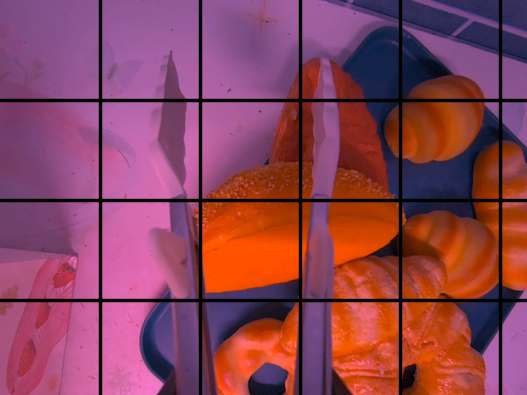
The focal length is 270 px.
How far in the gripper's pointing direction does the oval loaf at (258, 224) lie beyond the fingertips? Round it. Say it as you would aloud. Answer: Nine centimetres
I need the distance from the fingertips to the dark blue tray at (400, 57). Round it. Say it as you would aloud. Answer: Thirty-two centimetres
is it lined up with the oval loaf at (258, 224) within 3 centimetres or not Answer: Yes
